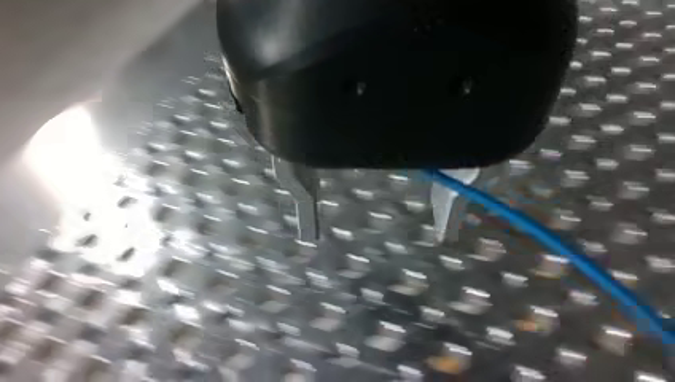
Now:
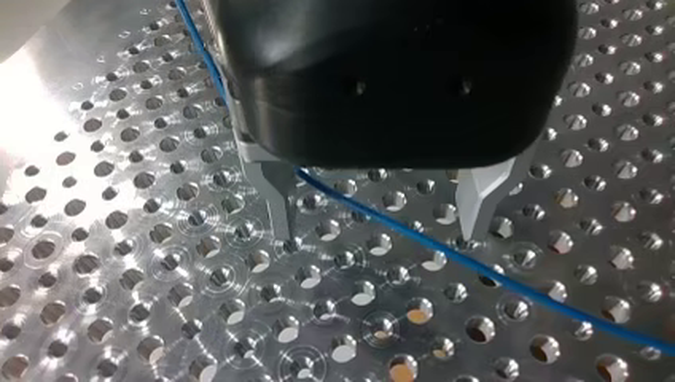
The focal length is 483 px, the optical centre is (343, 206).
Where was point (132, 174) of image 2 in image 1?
[192, 219]
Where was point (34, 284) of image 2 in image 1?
[81, 338]
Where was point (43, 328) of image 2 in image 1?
out of view
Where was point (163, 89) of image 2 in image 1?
[225, 133]
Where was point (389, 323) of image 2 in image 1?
out of view
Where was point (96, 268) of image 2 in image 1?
[149, 322]
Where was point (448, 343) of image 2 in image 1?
out of view
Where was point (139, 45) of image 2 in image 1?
[201, 90]
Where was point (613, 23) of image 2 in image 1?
out of view
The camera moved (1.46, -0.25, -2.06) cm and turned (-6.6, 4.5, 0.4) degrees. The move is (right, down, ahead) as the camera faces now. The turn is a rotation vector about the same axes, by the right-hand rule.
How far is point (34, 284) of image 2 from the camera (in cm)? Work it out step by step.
Same point in image 1: (81, 338)
Lens distortion: small
With the camera's turn undone = (81, 338) rotated by (6.6, -4.5, -0.4) degrees = (38, 286)
Disparity in x = 38 - 34 = 4 px, too small to triangulate
Depth ≈ 17.9 cm
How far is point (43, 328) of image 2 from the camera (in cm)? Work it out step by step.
Same point in image 1: out of view, so can't triangulate
Depth ≈ 16.9 cm
